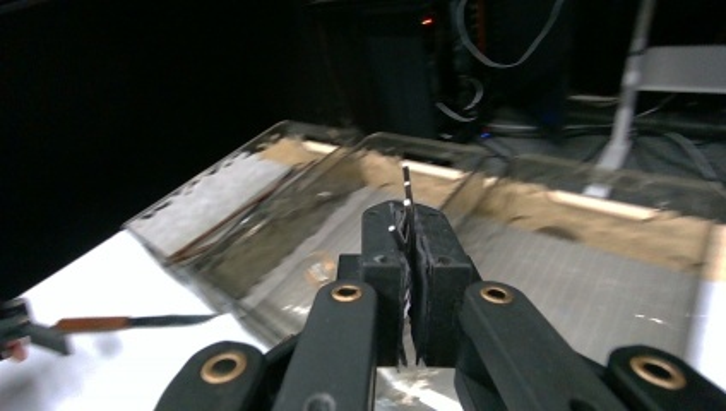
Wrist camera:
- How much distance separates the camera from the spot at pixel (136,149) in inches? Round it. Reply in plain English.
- 32 inches, roughly.
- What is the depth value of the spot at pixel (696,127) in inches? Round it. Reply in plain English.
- Maybe 56 inches.
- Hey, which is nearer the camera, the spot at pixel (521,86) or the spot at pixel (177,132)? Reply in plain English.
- The spot at pixel (177,132) is closest.
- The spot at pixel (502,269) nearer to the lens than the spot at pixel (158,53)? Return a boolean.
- True
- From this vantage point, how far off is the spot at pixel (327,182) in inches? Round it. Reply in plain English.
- 17 inches from the camera.
